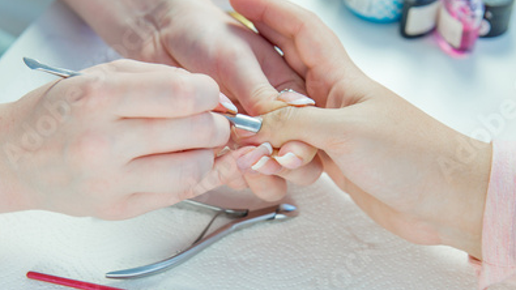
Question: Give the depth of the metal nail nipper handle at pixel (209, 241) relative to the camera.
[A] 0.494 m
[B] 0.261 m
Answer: [A]

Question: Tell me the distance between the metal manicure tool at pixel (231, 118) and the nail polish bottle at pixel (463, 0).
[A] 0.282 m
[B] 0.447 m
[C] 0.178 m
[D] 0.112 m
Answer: [C]

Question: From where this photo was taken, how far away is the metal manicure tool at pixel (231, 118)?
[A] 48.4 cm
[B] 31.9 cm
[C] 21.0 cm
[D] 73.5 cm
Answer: [A]

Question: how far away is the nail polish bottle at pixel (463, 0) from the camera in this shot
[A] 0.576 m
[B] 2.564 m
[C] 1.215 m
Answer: [A]

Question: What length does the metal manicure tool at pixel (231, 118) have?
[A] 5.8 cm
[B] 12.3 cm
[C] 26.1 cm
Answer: [B]

